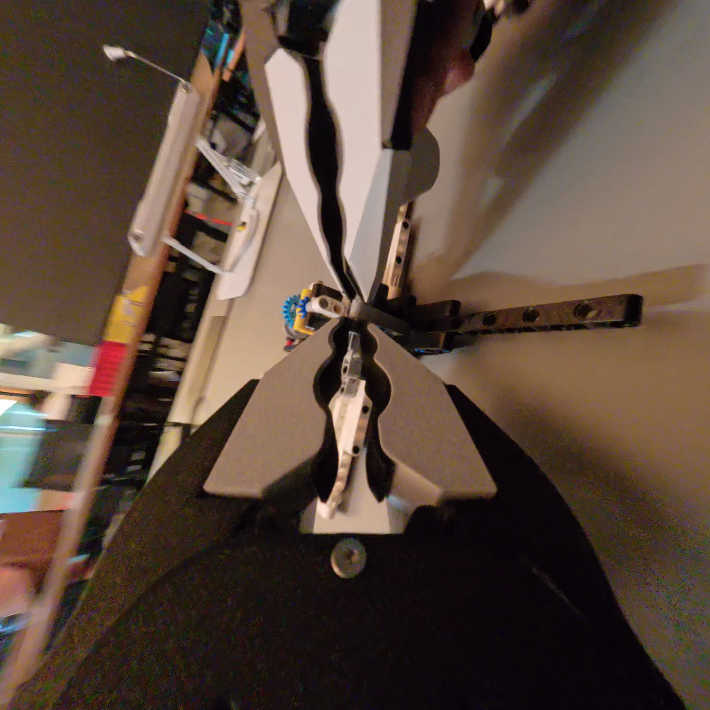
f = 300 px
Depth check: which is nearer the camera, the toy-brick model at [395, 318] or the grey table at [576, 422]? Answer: The grey table.
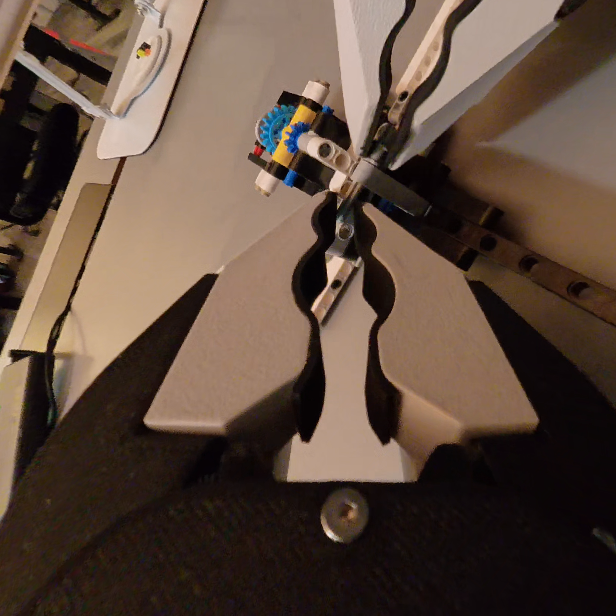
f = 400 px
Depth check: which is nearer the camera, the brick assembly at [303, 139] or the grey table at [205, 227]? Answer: The brick assembly.
